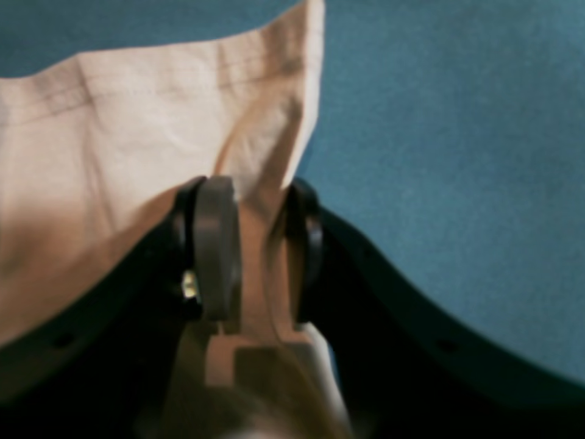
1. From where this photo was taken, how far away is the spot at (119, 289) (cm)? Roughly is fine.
7 centimetres
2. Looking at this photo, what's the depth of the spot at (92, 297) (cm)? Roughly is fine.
6 centimetres
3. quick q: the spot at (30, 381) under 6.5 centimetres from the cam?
yes
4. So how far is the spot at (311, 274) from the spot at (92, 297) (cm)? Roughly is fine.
5 centimetres
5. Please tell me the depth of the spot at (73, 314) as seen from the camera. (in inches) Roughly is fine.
2 inches
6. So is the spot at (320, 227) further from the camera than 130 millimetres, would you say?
no
